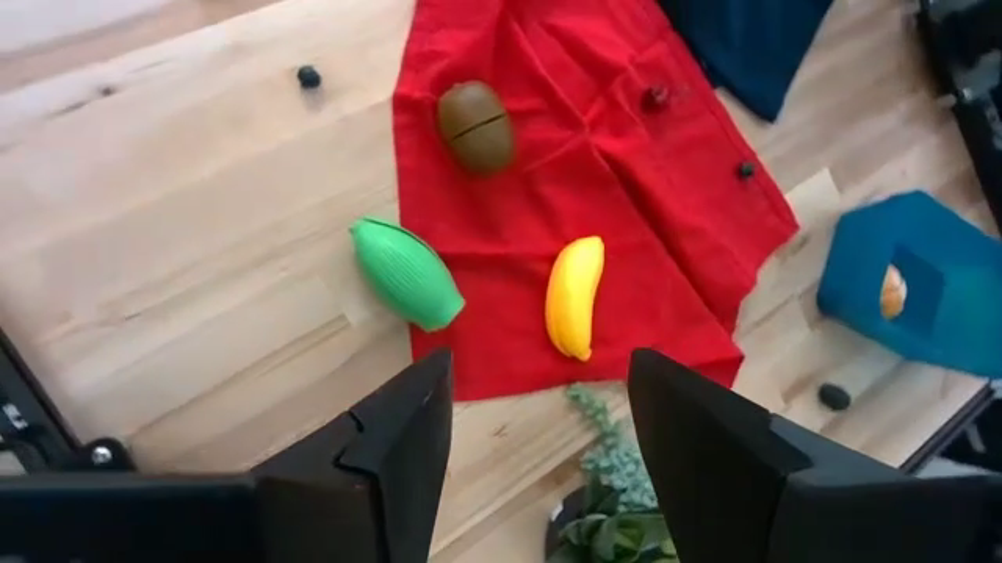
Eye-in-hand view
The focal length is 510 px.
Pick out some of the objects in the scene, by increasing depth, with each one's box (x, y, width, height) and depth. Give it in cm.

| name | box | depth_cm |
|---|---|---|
| green toy corn | [351, 217, 114, 115] | 33.1 |
| brown toy kiwi | [437, 81, 78, 94] | 34.6 |
| small black object | [297, 66, 26, 23] | 34.9 |
| yellow toy banana | [545, 236, 59, 125] | 38.1 |
| red cloth | [393, 0, 402, 400] | 42.2 |
| dark blue cloth | [658, 0, 175, 122] | 47.2 |
| small black object | [817, 383, 35, 28] | 48.7 |
| blue container | [817, 191, 185, 187] | 53.6 |

